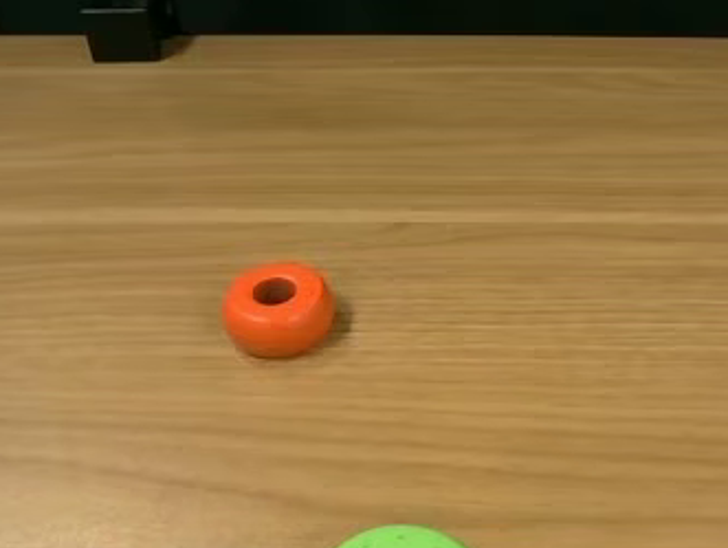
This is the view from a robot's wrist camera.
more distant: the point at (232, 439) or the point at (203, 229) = The point at (203, 229).
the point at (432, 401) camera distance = 311 millimetres.
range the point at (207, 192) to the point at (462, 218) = 130 millimetres.
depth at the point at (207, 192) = 442 millimetres.
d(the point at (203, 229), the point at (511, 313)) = 155 millimetres.
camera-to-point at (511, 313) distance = 349 millimetres.
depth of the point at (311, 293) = 335 millimetres.
